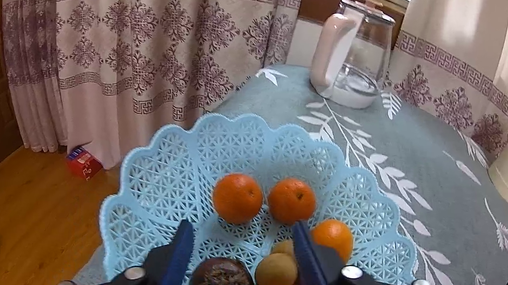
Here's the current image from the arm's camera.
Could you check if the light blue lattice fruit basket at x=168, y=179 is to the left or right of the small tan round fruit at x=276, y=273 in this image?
left
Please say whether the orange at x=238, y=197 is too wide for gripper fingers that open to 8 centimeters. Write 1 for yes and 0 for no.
0
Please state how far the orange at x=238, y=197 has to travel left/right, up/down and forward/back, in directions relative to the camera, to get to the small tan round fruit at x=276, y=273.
right by 2.3 centimeters, then down by 4.1 centimeters, then back by 4.1 centimeters
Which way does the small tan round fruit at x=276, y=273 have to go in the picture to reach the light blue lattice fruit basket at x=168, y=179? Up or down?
up
